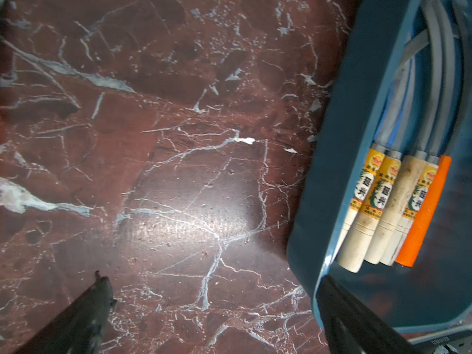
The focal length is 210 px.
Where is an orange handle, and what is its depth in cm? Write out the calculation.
Pixel: (407, 255)
Edge pixels: (403, 265), (450, 157)
Size in the image = √((450 − 403)² + (265 − 157)²) = 118 px
Real size ≈ 14.5 cm
Depth = focal length × real size ÷ size in the image = 210 × 14.5 ÷ 118 = 25.8 cm
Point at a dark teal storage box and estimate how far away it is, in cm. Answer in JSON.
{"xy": [420, 298], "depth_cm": 26.3}
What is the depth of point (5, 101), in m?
0.152
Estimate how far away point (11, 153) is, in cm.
15.9
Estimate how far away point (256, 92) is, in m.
0.198
